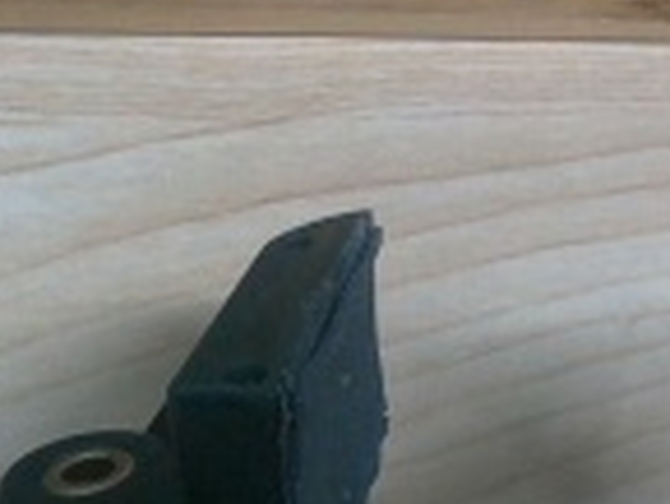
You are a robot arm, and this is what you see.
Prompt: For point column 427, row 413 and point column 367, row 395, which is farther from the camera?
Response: I think point column 427, row 413.

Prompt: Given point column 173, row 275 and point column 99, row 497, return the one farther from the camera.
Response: Point column 173, row 275 sits farther back.

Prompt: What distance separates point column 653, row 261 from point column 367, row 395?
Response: My estimate is 2.7 in.

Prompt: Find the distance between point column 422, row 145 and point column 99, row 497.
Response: It comes to 3.5 in.

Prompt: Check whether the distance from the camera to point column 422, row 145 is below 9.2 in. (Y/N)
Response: Y.

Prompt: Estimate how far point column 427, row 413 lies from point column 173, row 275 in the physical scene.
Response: It's about 1.4 in.

